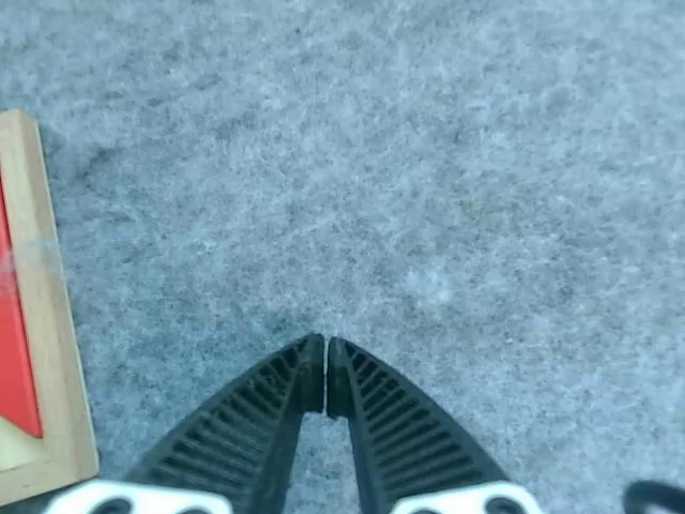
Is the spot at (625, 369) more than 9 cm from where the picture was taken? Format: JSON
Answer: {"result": true}
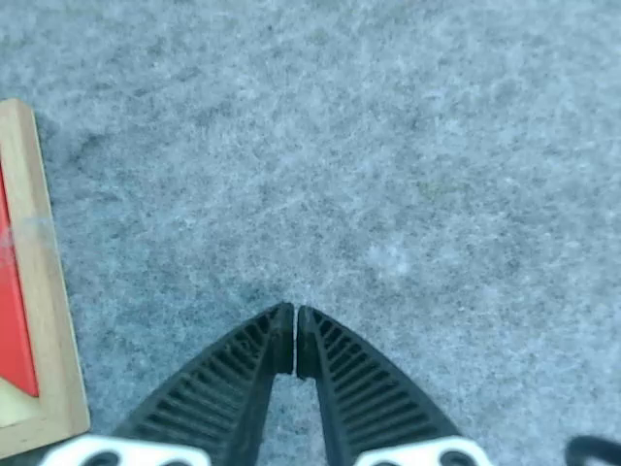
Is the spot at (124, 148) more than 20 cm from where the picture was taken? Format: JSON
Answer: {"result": false}
